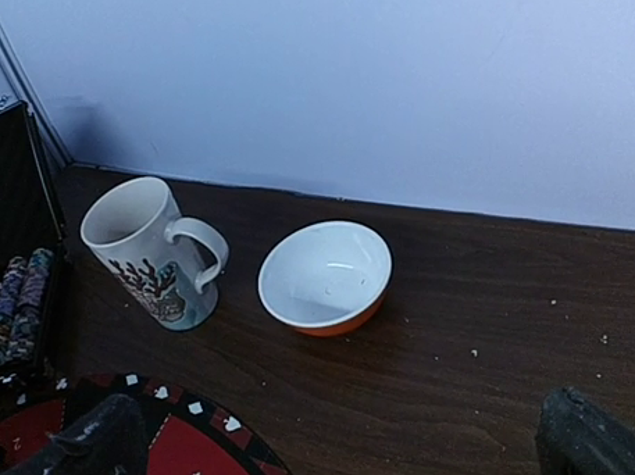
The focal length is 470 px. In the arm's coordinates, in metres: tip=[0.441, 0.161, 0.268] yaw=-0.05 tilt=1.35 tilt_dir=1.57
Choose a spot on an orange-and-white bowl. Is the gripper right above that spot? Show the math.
Orange-and-white bowl: pixel (323, 281)
Spot straight below the gripper: below the image
Gap right in the image ≈ -0.064 m
Gap up in the image ≈ 0.248 m
Image right, in the arm's axes = (cos(yaw), sin(yaw)) = (cos(-0.05), sin(-0.05)) = (0.999, -0.050)
Image up, in the arm's axes = (-sin(yaw), cos(yaw)) = (0.050, 0.999)
Move = gap right · image right + gap up · image up = -0.064 · (0.999, -0.050) + 0.248 · (0.050, 0.999) = (-0.052, 0.251) m
New position = tip + move = (0.441, 0.161) + (-0.052, 0.251) = (0.389, 0.412) m
Length of the move = √((-0.052)² + 0.251²) = 0.256 m
Lined up (within 0.02 m)? 0.256 ≥ 0.02, so no
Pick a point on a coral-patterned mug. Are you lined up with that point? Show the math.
Coral-patterned mug: pixel (163, 236)
Spot straight below the gripper: below the image
Gap right in the image ≈ -0.181 m
Gap up in the image ≈ 0.234 m
Image right, in the arm's axes = (cos(yaw), sin(yaw)) = (cos(-0.05), sin(-0.05)) = (0.999, -0.050)
Image up, in the arm's axes = (-sin(yaw), cos(yaw)) = (0.050, 0.999)
Move = gap right · image right + gap up · image up = -0.181 · (0.999, -0.050) + 0.234 · (0.050, 0.999) = (-0.169, 0.243) m
New position = tip + move = (0.441, 0.161) + (-0.169, 0.243) = (0.272, 0.404) m
Length of the move = √((-0.169)² + 0.243²) = 0.296 m
Lined up (within 0.02 m)? 0.296 ≥ 0.02, so no
